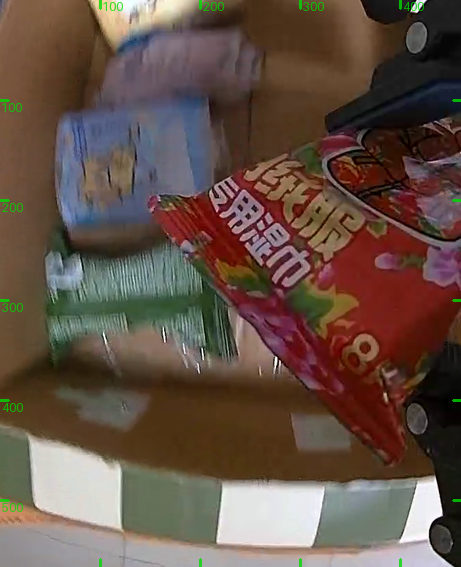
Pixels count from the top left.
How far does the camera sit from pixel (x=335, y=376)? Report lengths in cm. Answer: Pixel (x=335, y=376) lies at roughly 7.6 centimetres from the camera.
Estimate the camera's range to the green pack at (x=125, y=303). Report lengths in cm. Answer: The distance from the camera to the green pack at (x=125, y=303) is 22.2 centimetres.
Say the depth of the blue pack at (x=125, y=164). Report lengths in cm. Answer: Looking through the camera, the blue pack at (x=125, y=164) is about 22.9 centimetres away.
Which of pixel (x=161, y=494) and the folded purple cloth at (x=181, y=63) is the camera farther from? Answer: Looking at pixel (x=161, y=494) and the folded purple cloth at (x=181, y=63), the one further back is pixel (x=161, y=494).
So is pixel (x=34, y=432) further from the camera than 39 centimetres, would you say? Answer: nope
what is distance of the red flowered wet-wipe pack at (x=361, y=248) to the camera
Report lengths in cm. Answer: From the viewpoint of this photo, the red flowered wet-wipe pack at (x=361, y=248) is 8.2 centimetres away.
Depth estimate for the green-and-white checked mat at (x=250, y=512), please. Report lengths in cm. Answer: The green-and-white checked mat at (x=250, y=512) is at a depth of 28.7 centimetres.
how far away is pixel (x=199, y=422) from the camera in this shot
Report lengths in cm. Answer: The camera is separated from pixel (x=199, y=422) by 22.2 centimetres.
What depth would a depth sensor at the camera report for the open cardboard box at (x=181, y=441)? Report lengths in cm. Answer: The open cardboard box at (x=181, y=441) lies at roughly 19.9 centimetres from the camera.
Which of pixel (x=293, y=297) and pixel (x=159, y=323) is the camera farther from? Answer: Out of pixel (x=293, y=297) and pixel (x=159, y=323), the one further from the camera is pixel (x=159, y=323).
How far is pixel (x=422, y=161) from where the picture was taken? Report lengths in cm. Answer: The camera is separated from pixel (x=422, y=161) by 9.8 centimetres.
